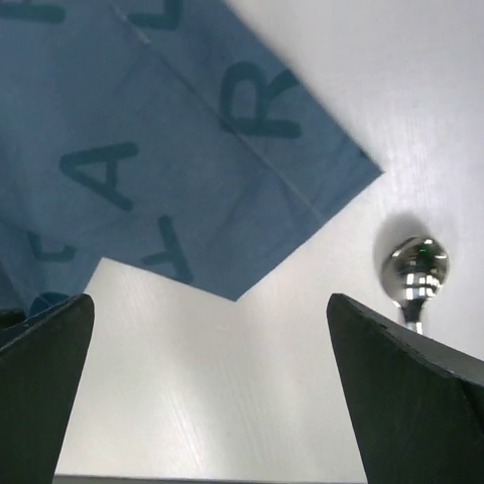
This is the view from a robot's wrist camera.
Input: Would a 20 mm slot accommodate the shiny spoon widthwise?
Output: No.
Input: At what distance from the camera does the cloth appear (mm)?
Output: 282 mm.
